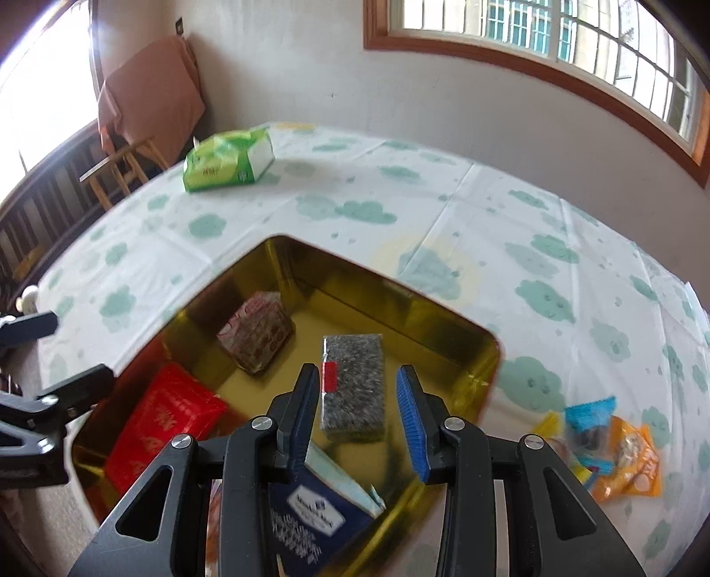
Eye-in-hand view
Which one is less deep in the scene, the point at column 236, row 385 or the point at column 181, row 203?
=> The point at column 236, row 385.
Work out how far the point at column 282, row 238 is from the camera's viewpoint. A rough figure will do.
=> 19 cm.
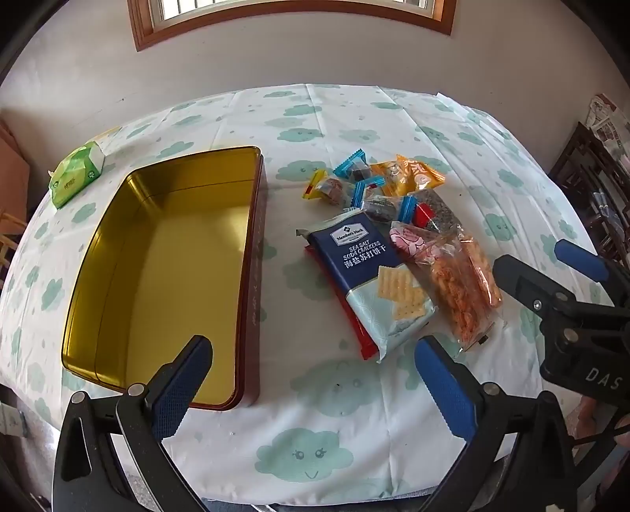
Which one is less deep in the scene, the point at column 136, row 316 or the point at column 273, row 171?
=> The point at column 136, row 316.
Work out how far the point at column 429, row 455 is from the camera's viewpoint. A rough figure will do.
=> 13 cm.
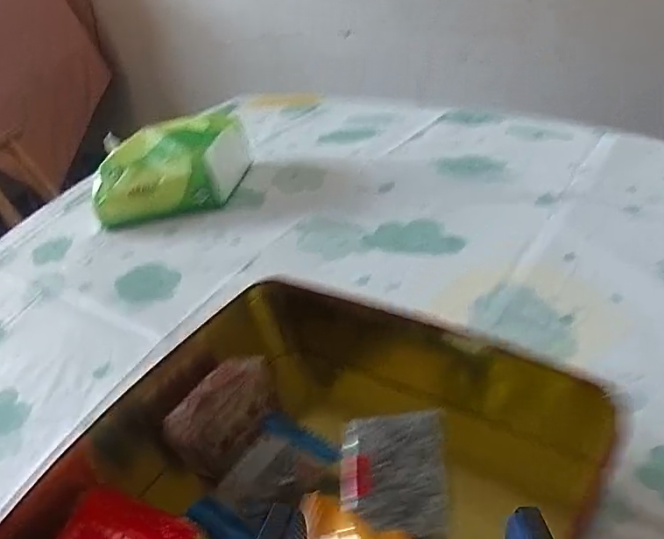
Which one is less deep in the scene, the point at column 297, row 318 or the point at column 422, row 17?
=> The point at column 297, row 318.
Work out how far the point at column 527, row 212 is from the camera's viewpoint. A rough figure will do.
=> 36 cm.
